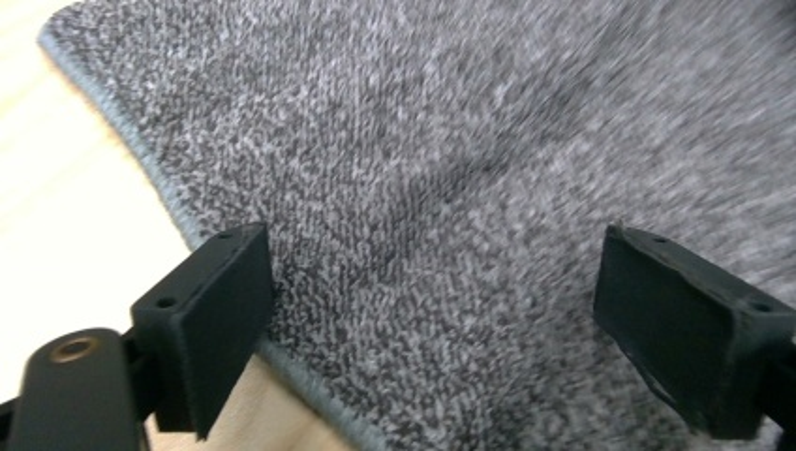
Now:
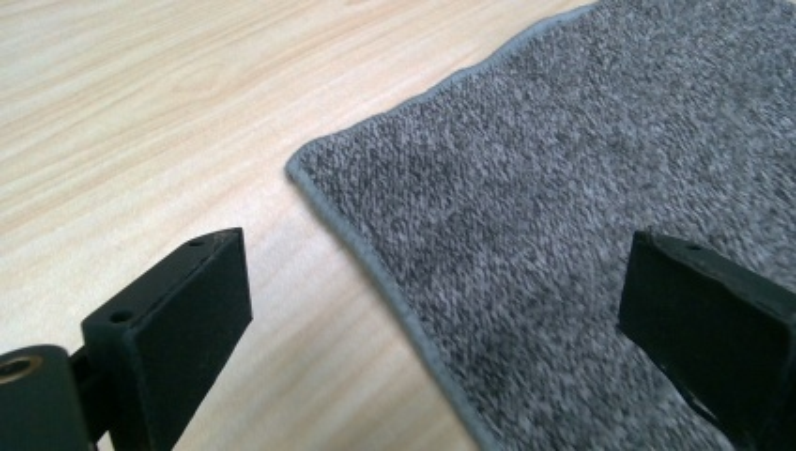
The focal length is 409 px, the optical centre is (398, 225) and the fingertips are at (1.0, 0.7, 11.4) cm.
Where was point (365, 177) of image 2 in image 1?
[117, 34]
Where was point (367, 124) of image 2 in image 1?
out of view
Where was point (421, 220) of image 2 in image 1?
[177, 70]
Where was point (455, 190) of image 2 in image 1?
[219, 39]
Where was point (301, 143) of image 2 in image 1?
[50, 14]
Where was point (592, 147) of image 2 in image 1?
out of view
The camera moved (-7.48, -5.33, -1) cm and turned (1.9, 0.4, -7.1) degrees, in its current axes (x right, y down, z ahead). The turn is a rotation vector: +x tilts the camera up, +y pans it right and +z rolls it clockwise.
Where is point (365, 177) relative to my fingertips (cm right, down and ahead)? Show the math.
Match in image 1: (117, 34)
Lens distortion: small
With the camera's turn undone = (117, 34) rotated by (-1.9, -0.4, 7.1) degrees = (142, 17)
Shift in x = 142 - 365 = -223 px
Pixels from centre = 142 - 398 = -256 px
Depth = (focal length * move right - pixels from centre * move ahead) / shift = (409 * (-7.48) - (-256) * (-1)) / (-223) = (-3059.32 - 256) / (-223) = -3315.32 / (-223) = 14.9 cm
Right of the camera = (x - centre x) * depth / focal length = (365 - 398) * 14.9 / 409 = -1.2 cm
Down from the camera = (y - centre y) * depth / focal length = (177 - 225) * 14.9 / 409 = -1.7 cm
From the fingertips = (right, down, depth) - fingertips = (-1.2, -1.7, 14.9) - (1.0, 0.7, 11.4) = (-2.2, -2.4, 3.5) cm
Between the fingers? no
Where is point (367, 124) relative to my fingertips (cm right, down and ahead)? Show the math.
Match in image 1: out of view, so can't triangulate
Estimated depth ~ 15.7 cm
Right of the camera = (x - centre x) * depth / focal length = (367 - 398) * 15.7 / 409 = -1.2 cm
Down from the camera = (y - centre y) * depth / focal length = (124 - 225) * 15.7 / 409 = -3.9 cm
From the fingertips = (right, down, depth) - fingertips = (-1.2, -3.9, 15.7) - (1.0, 0.7, 11.4) = (-2.2, -4.6, 4.3) cm
Between the fingers? no
